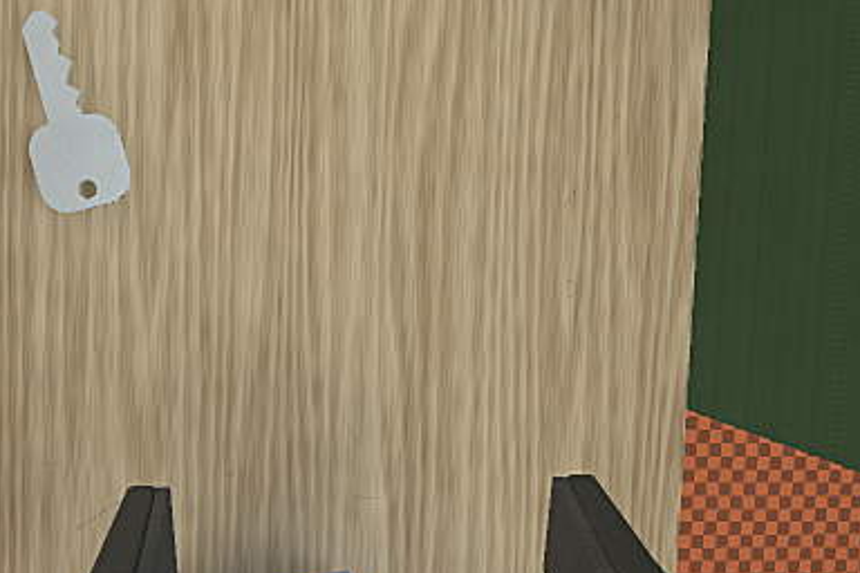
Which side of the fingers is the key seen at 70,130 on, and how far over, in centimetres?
left: 5.8cm

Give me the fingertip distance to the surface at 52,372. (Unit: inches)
3.4in

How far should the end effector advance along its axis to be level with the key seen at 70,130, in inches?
2.8in

